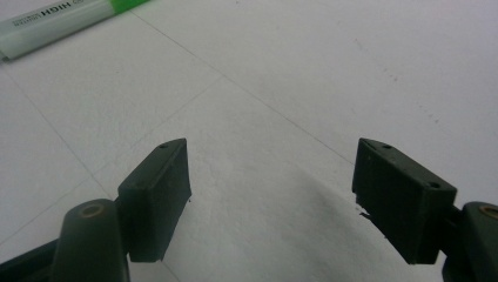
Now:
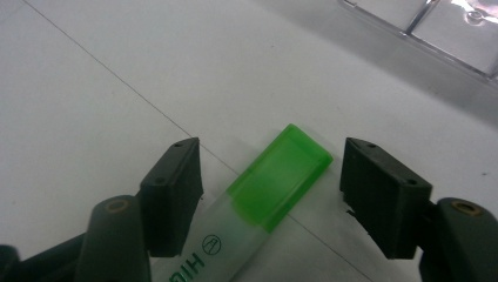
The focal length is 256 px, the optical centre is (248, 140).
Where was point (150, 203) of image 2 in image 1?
on the gripper
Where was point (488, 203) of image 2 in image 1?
[236, 13]
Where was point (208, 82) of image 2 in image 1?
out of view
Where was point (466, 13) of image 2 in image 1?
out of view
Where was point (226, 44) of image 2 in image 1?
out of view
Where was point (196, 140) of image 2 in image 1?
on the gripper
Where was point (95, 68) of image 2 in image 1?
out of view
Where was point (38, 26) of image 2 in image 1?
out of view
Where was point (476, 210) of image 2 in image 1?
on the gripper
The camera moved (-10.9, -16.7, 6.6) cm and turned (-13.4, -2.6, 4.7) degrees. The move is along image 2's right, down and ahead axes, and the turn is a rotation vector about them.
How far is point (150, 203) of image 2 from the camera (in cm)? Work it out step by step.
In image 1: it moves with the camera, so can't triangulate
Estimated depth ≈ 6.5 cm
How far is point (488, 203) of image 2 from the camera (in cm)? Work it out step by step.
In image 1: (236, 13)
Lens distortion: small
Corrected for the turn = (236, 13) rotated by (13.4, 2.6, -4.7) degrees = (232, -71)
Parallax in y = -71 − 203 = -274 px
Pixels from centre = -71 − 140 = -211 px
Depth = (focal length × move down − pixels from centre × move ahead) ÷ parallax = (256 × (-16.7) − (-211) × 6.6) ÷ (-274) = (-4275.2 − (-1392.6)) ÷ (-274) = -2882.6 ÷ (-274) = 10.5 cm
